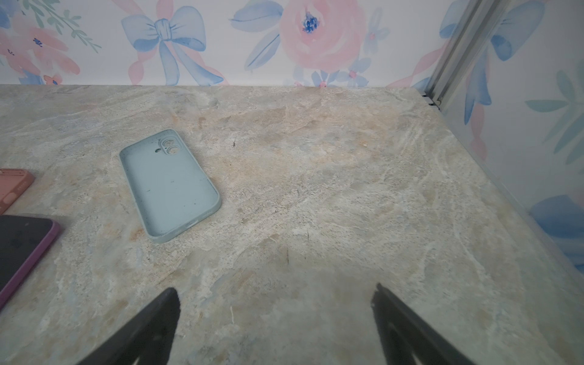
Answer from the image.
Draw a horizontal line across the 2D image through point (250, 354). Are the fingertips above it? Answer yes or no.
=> yes
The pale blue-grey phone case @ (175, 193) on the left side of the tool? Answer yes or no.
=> yes
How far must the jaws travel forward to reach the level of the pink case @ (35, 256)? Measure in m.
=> 0.073
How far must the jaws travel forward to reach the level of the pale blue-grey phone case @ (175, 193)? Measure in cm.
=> 13.8
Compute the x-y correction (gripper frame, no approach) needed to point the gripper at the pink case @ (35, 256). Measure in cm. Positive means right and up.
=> [-20.9, -4.6]
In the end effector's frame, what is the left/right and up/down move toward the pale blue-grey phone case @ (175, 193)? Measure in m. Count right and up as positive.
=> [-0.109, -0.024]
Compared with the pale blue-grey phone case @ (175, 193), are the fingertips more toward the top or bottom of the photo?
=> bottom
